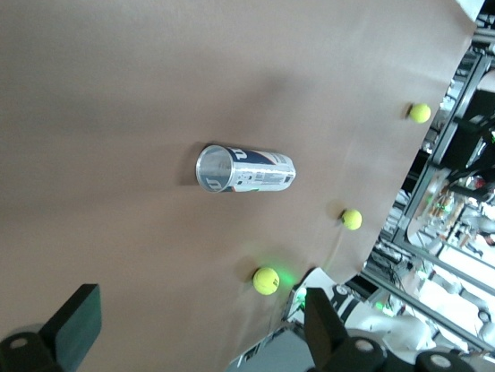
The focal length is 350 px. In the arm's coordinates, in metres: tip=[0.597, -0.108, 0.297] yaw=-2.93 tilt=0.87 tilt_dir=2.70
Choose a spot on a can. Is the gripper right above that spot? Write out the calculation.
Can: at (225, 168)
Spot straight below the gripper: (11, 122)
Error right in the picture ~ 0.258 m
Error up in the picture ~ -0.148 m
Picture right, in the arm's axes = (cos(yaw), sin(yaw)) = (cos(-2.93), sin(-2.93)) = (-0.978, -0.210)
Picture up, in the arm's axes = (-sin(yaw), cos(yaw)) = (0.210, -0.978)
Move = error right * picture right + error up * picture up = 0.258 * (-0.978, -0.210) + (-0.148) * (0.210, -0.978) = (-0.283, 0.091) m
Goal = tip + move = (0.597, -0.108) + (-0.283, 0.091) = (0.314, -0.017) m
Length of the move = sqrt((-0.283)**2 + 0.091**2) = 0.297 m
Lined up (within 0.02 m)? 0.297 >= 0.02, so no
